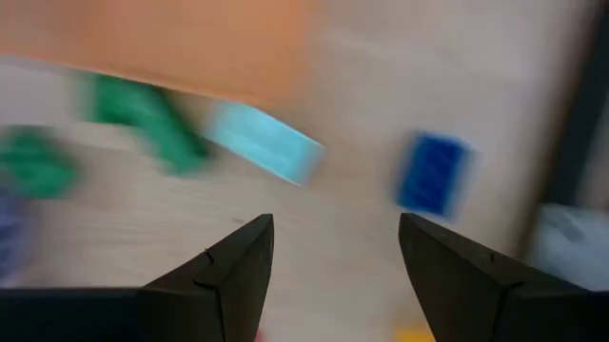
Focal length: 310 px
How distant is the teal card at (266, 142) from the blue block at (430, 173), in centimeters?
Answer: 10.9 centimeters
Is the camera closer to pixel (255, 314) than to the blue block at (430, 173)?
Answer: yep
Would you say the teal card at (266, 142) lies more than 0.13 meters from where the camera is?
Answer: yep
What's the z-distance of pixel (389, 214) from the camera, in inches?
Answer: 8.5 inches
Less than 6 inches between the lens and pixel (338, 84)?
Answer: nope
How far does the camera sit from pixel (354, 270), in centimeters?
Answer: 22.5 centimeters
